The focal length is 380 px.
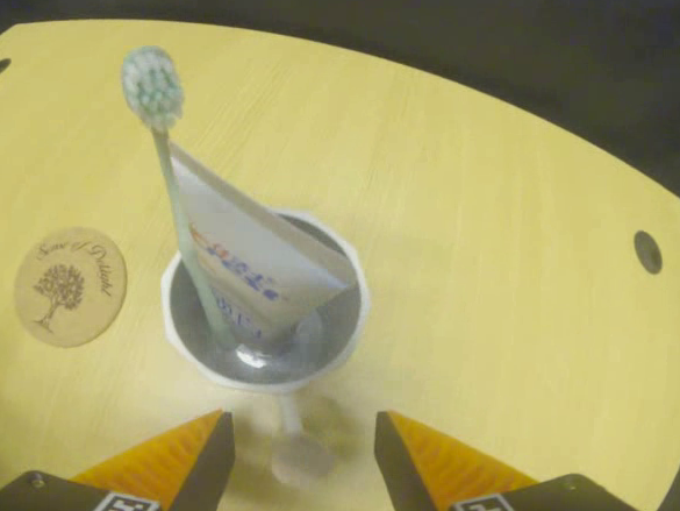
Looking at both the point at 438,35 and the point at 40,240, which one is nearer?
the point at 40,240

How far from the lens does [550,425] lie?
0.21 m

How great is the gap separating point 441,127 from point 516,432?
0.963ft

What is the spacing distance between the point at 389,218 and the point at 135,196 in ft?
0.62

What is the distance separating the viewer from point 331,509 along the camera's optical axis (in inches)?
6.94

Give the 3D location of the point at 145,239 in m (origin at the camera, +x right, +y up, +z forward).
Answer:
(-0.132, 0.012, 0.229)

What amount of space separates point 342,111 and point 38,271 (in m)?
0.29

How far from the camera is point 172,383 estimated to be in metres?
0.20

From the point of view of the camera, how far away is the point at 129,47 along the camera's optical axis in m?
0.31

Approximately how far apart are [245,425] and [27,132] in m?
0.35

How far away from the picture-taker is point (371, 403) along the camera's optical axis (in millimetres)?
209

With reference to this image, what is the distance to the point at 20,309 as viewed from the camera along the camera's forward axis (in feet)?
0.61

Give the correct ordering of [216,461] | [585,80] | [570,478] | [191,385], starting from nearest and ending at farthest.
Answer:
1. [570,478]
2. [216,461]
3. [191,385]
4. [585,80]

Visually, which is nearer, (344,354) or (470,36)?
(344,354)

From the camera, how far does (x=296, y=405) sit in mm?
203

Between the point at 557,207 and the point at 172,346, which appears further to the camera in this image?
the point at 557,207

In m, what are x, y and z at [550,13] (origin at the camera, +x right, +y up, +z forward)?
(0.240, 0.298, 0.276)

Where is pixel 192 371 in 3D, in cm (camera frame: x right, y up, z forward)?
(-8.7, -8.0, 20.1)

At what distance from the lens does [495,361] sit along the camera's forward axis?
231 millimetres

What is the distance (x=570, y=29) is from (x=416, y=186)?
0.30m

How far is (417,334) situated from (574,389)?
0.14m

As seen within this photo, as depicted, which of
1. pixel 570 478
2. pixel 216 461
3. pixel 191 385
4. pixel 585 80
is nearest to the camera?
pixel 570 478

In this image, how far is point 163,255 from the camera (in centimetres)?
22.7
